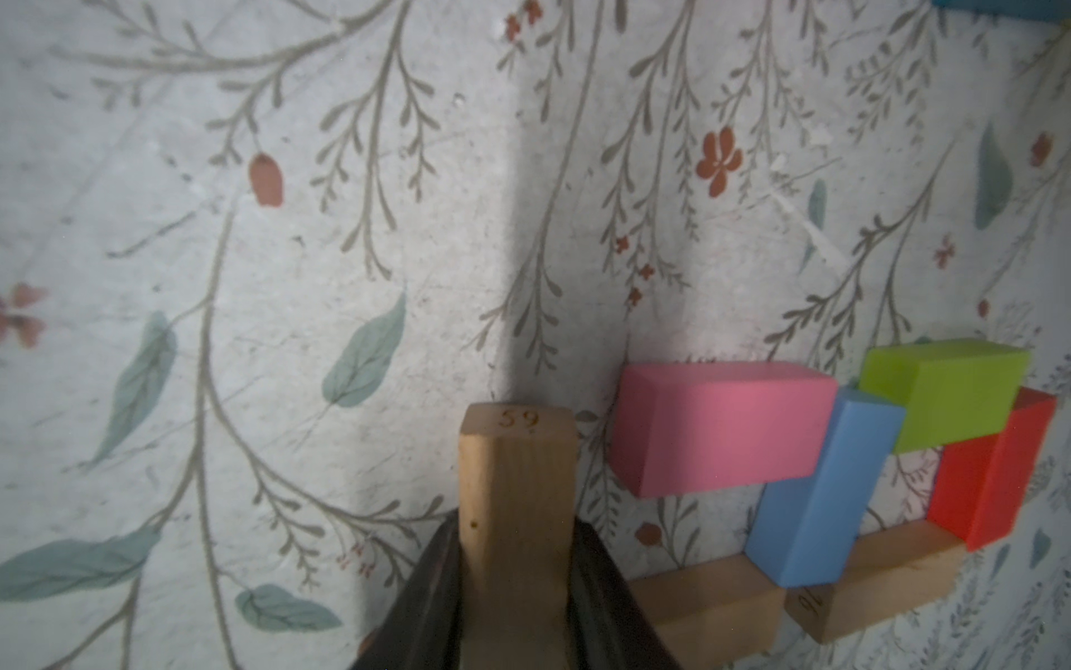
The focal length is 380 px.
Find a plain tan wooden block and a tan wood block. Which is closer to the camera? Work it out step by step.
Plain tan wooden block: pixel (901, 568), depth ≈ 14.1 cm
Tan wood block: pixel (492, 489), depth ≈ 7.9 cm
Compare the depths: 7.9 < 14.1
Answer: tan wood block
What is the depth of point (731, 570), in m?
0.126
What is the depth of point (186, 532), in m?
0.077
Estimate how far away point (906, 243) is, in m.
0.121
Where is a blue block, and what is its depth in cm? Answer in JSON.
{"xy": [812, 510], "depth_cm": 11.5}
